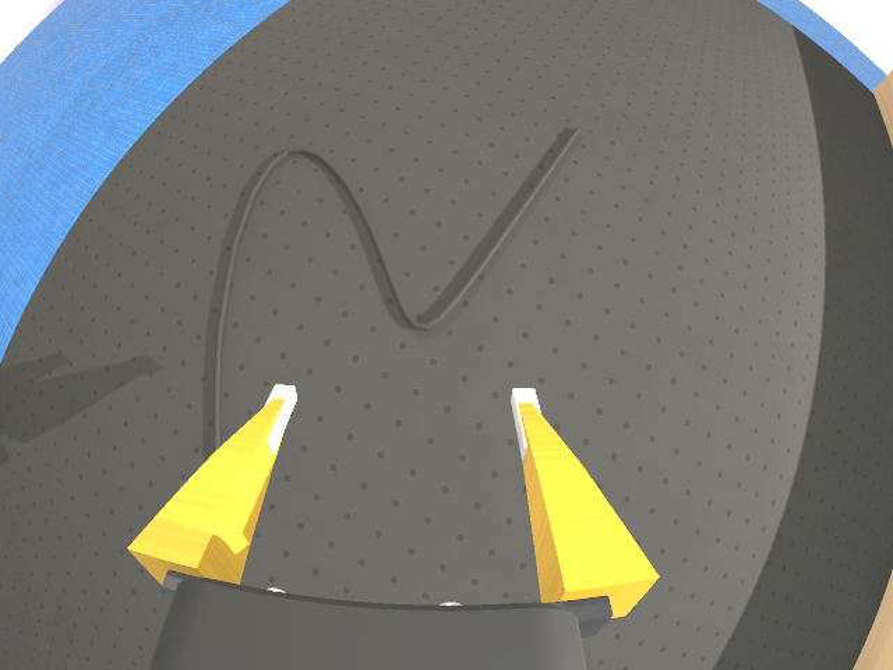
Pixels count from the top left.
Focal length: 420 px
Input: In this image, is the spot at pixel (92, 285) less than 13 cm from the tips of the fingers?
A) No
B) Yes
Output: A
Input: In the wrist view, how should the gripper be shifted to sit in line with the spot at pixel (613, 70)?
A) left 18 cm; up 15 cm
B) right 18 cm; down 15 cm
C) right 18 cm; up 15 cm
D) left 18 cm; down 15 cm
Output: C
Input: need to line up on the spot at pixel (508, 30), how much each way
A) right 8 cm; up 18 cm
B) left 8 cm; up 18 cm
C) right 8 cm; down 18 cm
D) left 8 cm; down 18 cm
Output: A
Input: Looking down the gripper's axis, how far ahead of the tips is the spot at pixel (613, 70)?
A) 51 cm
B) 30 cm
C) 148 cm
D) 87 cm
Output: B
Input: How far forward, along the gripper's axis, is the spot at pixel (508, 30) from the tips of the jaws?
A) 261 cm
B) 131 cm
C) 66 cm
D) 33 cm
Output: D
